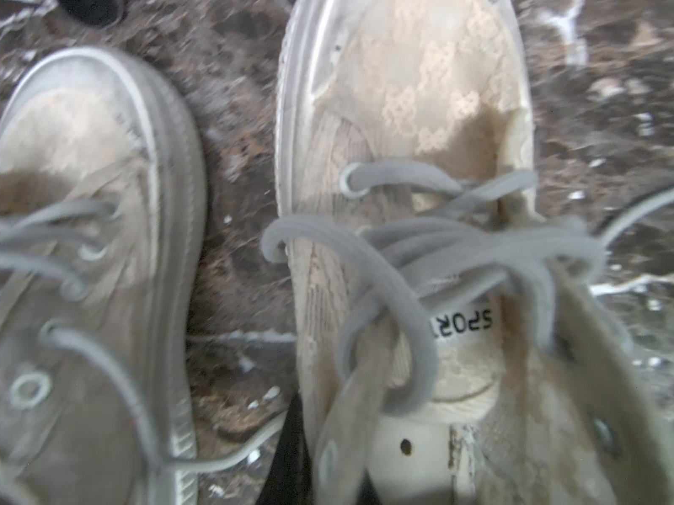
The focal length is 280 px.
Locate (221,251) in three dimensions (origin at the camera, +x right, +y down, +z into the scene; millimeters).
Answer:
(-67, -1, 158)

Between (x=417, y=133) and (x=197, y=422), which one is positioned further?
(x=197, y=422)

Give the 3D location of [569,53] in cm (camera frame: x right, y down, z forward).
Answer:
(12.9, -10.4, 16.9)

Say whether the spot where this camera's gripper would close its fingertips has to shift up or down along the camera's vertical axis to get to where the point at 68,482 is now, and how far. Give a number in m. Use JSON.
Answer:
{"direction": "down", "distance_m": 0.017}

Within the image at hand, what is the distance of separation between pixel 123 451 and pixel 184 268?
2.88 inches

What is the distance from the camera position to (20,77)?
17.2 centimetres

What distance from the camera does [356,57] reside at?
9.4 centimetres

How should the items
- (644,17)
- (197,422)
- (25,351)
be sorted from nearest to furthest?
(25,351)
(197,422)
(644,17)

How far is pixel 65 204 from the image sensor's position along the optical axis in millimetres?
92

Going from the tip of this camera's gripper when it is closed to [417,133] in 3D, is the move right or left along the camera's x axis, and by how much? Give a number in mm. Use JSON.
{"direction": "right", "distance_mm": 36}

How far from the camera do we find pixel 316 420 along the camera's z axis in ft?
0.243

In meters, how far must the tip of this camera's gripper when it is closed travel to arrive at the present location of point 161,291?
0.080

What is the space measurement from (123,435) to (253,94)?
171mm

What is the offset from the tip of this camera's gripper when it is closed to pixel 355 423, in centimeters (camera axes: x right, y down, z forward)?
(1.3, -1.4, -3.4)

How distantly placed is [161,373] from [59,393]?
0.045 m

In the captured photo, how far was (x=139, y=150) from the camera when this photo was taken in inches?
4.47

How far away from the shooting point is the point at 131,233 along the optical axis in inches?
4.33

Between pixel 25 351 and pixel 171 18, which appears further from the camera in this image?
pixel 171 18

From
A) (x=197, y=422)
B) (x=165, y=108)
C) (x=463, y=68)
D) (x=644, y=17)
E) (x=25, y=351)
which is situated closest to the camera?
(x=25, y=351)

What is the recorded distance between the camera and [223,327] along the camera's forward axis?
6.05 inches

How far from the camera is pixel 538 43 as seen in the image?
170 millimetres

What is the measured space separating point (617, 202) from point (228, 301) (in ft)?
0.690

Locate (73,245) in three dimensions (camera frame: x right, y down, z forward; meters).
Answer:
(-0.094, -0.002, 0.093)

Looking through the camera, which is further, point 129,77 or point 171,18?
point 171,18

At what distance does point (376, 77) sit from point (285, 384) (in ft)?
0.454

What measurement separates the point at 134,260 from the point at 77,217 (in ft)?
0.079

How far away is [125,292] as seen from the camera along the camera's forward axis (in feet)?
0.347
